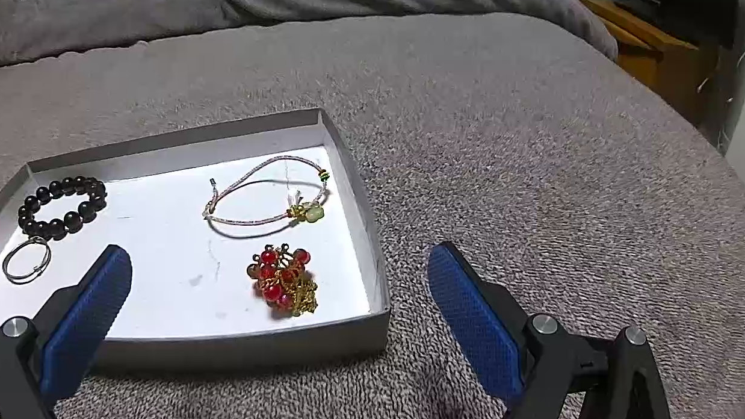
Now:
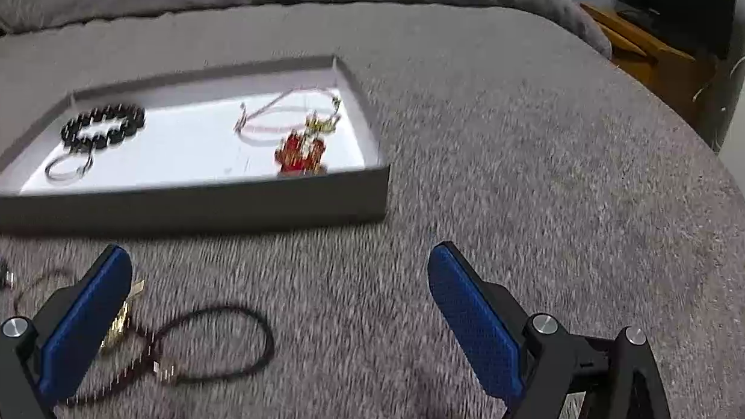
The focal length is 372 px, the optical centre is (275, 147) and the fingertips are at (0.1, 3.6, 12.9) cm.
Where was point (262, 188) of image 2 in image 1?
[236, 341]
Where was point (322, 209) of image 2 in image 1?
[309, 353]
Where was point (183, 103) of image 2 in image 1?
[150, 173]
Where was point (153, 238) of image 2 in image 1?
[114, 377]
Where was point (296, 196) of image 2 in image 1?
[278, 344]
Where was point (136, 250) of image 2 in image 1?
[98, 392]
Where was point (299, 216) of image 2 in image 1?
[280, 360]
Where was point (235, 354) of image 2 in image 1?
out of view
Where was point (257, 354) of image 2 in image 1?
out of view
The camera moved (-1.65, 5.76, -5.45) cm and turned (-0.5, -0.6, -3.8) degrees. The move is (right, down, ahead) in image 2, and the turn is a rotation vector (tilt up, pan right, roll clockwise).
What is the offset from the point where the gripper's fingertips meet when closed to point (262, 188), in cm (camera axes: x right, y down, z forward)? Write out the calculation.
Match in image 1: (236, 341)
Lens distortion: too large to triangulate
Estimated depth ~ 19.3 cm
Right of the camera = (x - centre x) * depth / focal length = (262 - 275) * 19.3 / 372 = -0.7 cm
Down from the camera = (y - centre y) * depth / focal length = (188 - 147) * 19.3 / 372 = 2.1 cm
From the fingertips = (right, down, depth) - fingertips = (-0.7, 2.1, 19.3) - (0.1, 3.6, 12.9) = (-0.8, -1.5, 6.4) cm
Between the fingers? no
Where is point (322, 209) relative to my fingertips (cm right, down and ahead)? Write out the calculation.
Match in image 1: (309, 353)
Lens distortion: too large to triangulate
Estimated depth ~ 20.0 cm
Right of the camera = (x - centre x) * depth / focal length = (322 - 275) * 20.0 / 372 = 2.5 cm
Down from the camera = (y - centre y) * depth / focal length = (209 - 147) * 20.0 / 372 = 3.3 cm
From the fingertips = (right, down, depth) - fingertips = (2.5, 3.3, 20.0) - (0.1, 3.6, 12.9) = (2.4, -0.3, 7.1) cm
Between the fingers? no
